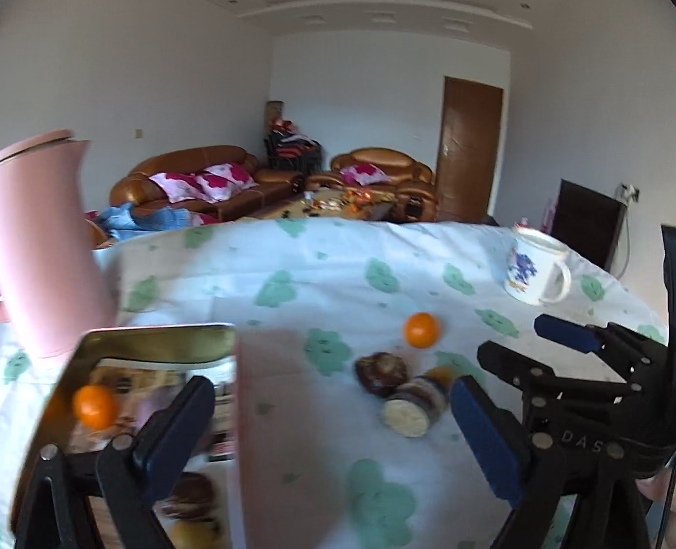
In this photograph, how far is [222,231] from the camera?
15.43 inches

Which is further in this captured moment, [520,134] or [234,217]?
[520,134]

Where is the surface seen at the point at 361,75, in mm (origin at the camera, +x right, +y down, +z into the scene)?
(354, -2910, 3646)

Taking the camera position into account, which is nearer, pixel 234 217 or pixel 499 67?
pixel 234 217

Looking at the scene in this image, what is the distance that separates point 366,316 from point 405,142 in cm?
417.5

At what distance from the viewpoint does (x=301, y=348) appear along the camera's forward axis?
27.5 centimetres

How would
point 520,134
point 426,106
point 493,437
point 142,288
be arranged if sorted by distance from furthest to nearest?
point 426,106
point 520,134
point 142,288
point 493,437

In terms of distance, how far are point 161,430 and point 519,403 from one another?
0.894 ft

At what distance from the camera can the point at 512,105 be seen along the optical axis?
3126mm

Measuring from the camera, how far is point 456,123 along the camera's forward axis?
11.905ft

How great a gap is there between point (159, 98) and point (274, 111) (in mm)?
2218

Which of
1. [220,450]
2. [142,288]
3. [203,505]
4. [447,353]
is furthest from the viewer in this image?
[142,288]

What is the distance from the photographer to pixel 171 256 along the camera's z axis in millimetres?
355

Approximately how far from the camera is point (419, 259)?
436mm

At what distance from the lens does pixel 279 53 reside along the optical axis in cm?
373.2

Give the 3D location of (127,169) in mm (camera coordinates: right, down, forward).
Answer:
(-1893, -993, 2099)

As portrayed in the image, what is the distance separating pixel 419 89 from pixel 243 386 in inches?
176.39

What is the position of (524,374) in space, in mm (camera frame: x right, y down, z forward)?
(99, 51, 128)

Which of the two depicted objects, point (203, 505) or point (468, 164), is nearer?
point (203, 505)

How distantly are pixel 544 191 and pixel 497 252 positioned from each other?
2765mm

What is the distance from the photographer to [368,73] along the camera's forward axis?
11.858 feet

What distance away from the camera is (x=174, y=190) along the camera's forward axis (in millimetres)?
2054

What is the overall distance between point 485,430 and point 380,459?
128mm
